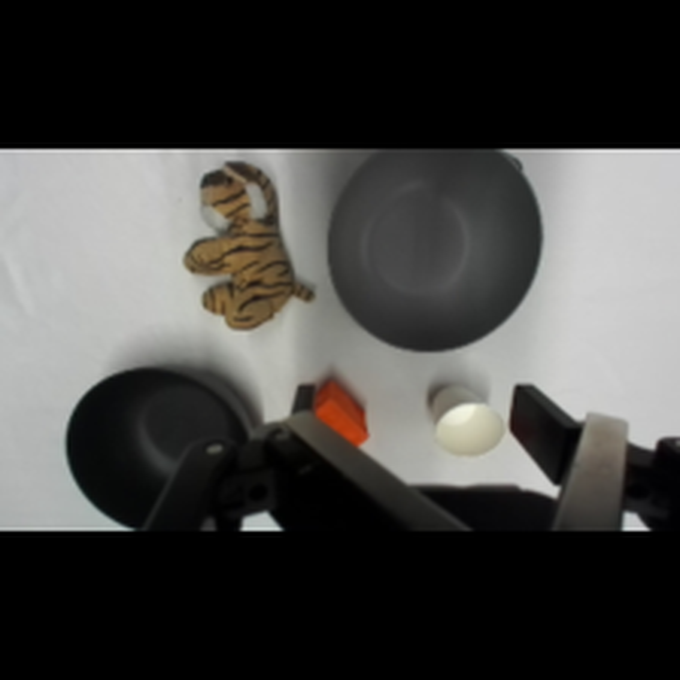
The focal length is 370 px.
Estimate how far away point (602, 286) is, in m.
0.373
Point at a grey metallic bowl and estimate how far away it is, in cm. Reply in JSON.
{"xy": [435, 247], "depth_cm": 35.7}
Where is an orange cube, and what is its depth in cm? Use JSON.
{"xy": [338, 411], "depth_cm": 34.8}
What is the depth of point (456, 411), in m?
0.348
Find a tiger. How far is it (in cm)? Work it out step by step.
Location: (244, 256)
Endpoints: (211, 175), (265, 320)
Size in the image = √((265 − 211)² + (320 − 175)²) = 155 px
Real size ≈ 12.5 cm
Depth = focal length × real size / size in the image = 370 × 12.5 / 155 = 29.8 cm
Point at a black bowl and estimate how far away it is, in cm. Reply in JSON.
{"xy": [150, 444], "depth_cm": 40.2}
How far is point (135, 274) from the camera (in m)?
0.364
